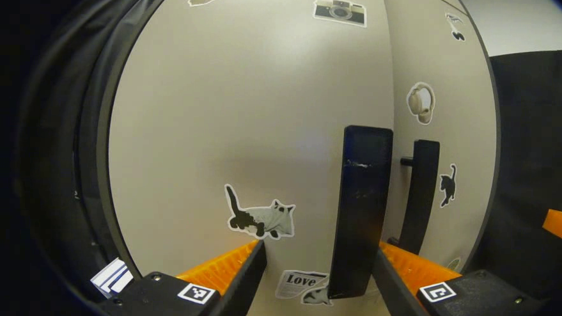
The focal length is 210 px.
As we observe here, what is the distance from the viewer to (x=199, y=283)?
81 millimetres

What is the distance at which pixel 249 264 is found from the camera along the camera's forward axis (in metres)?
0.12

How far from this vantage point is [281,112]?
0.14 meters

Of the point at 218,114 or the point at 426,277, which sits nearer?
the point at 426,277

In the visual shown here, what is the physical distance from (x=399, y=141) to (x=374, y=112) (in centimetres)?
3.8

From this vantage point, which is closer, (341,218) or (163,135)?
(341,218)

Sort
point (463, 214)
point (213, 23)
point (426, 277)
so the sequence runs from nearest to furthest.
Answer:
point (426, 277) → point (213, 23) → point (463, 214)

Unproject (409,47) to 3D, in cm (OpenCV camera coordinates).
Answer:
(12.2, -12.7, 14.5)

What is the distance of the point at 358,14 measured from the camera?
13.5 cm

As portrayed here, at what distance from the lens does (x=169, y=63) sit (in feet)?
0.46

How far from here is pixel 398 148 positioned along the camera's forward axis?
0.15 metres

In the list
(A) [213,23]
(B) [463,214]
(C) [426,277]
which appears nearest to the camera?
(C) [426,277]

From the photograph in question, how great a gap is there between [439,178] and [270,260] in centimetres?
18.4

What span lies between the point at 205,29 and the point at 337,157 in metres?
0.17

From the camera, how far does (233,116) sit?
0.14m

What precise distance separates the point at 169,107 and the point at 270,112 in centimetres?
8.5

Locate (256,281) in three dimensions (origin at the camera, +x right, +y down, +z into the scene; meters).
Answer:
(-0.021, 0.096, 0.117)

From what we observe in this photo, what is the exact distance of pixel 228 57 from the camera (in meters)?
0.14

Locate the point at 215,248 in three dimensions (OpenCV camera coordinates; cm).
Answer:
(-6.0, 8.7, 15.4)

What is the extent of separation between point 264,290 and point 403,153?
0.639ft

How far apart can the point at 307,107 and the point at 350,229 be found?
9.8 centimetres

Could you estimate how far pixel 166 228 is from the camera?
154mm
